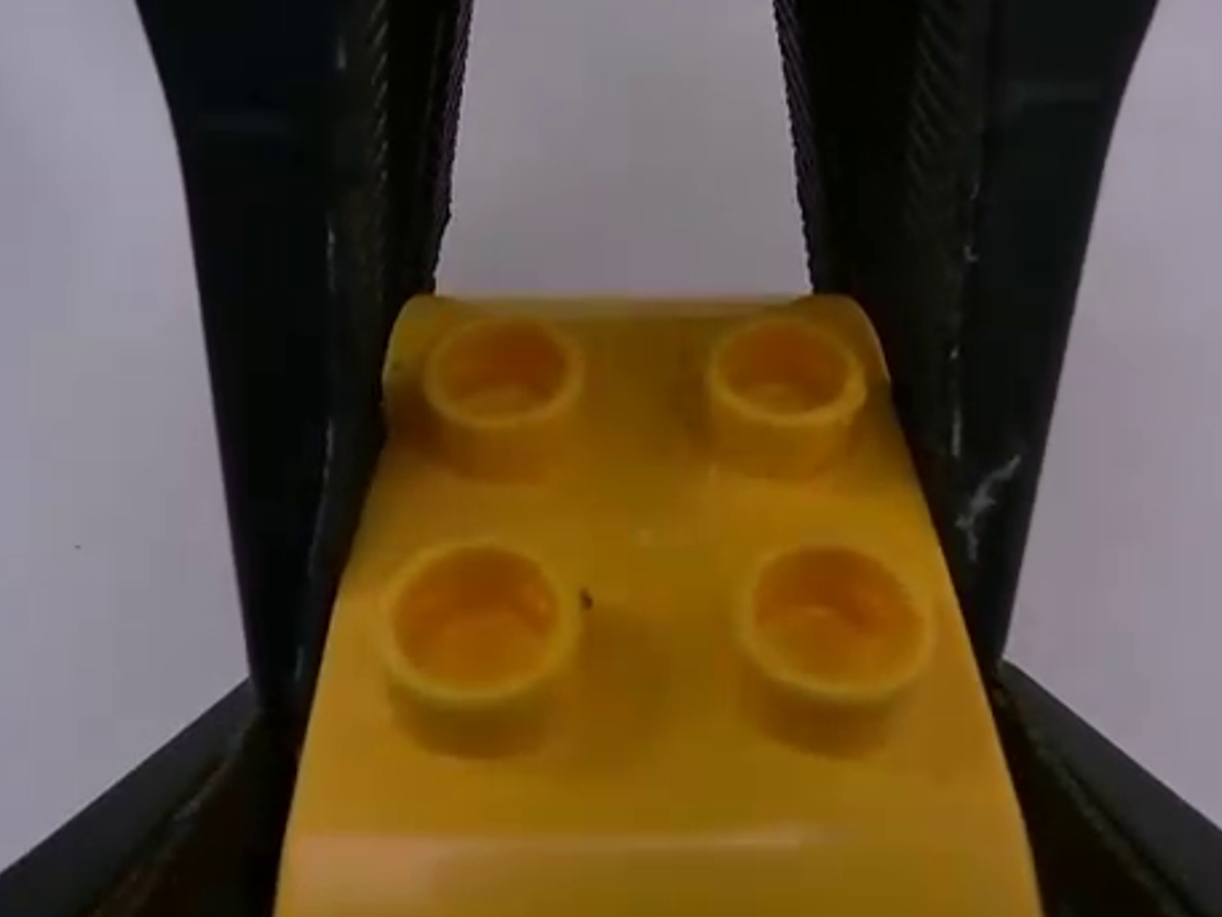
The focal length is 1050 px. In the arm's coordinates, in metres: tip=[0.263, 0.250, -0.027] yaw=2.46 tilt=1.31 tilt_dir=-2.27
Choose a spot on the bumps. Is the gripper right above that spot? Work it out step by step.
Bumps: at (477, 624)
Going straight down, the gripper lands at: (639, 728)
Error right in the image ≈ -0.010 m
Error up in the image ≈ -0.017 m (as if seen from straight overhead; perspective puts the point's pixel above the landing spot)
Image right, in the arm's axes = (cos(yaw), sin(yaw)) = (cos(2.46), sin(2.46)) = (-0.777, 0.630)
Image up, in the arm's axes = (-sin(yaw), cos(yaw)) = (-0.630, -0.777)
Move = error right * image right + error up * image up = -0.010 * (-0.777, 0.630) + (-0.017) * (-0.630, -0.777) = (0.018, 0.007) m
Goal = tip + move = (0.263, 0.250) + (0.018, 0.007) = (0.281, 0.257) m
Length of the move = sqrt(0.018^2 + 0.007^2) = 0.019 m
Lined up (within 0.02 m)? 0.019 < 0.02, so yes
